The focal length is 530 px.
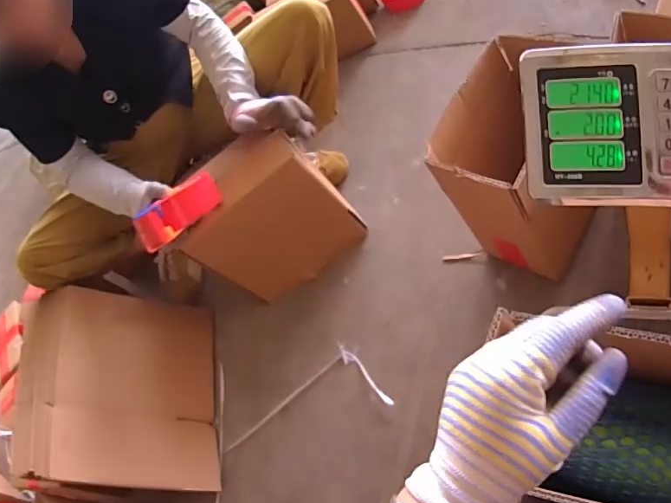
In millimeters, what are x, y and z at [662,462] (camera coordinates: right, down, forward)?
(270, 175, 357)

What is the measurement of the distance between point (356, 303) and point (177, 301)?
428mm

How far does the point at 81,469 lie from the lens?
2.517 ft

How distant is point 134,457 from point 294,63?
2.376ft

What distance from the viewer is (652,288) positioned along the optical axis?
2.038 feet

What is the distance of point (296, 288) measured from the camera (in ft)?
3.180

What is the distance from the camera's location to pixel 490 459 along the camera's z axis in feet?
0.816

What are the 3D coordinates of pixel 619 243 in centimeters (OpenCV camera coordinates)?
(42.2, -1.8, 71.8)

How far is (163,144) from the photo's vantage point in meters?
0.981

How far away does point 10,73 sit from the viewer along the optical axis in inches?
29.71

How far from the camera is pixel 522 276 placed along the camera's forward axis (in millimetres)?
779

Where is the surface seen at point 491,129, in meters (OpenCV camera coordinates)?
(0.214, -0.173, 0.707)

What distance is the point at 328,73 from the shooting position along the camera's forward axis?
0.917m

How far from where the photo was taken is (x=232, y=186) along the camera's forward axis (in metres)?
0.822
